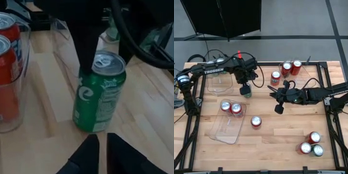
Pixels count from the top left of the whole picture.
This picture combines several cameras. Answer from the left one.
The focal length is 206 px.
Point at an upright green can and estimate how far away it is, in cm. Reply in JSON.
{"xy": [98, 92], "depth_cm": 26.9}
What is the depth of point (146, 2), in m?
0.18
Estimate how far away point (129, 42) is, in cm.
17.3
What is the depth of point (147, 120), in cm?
37.4
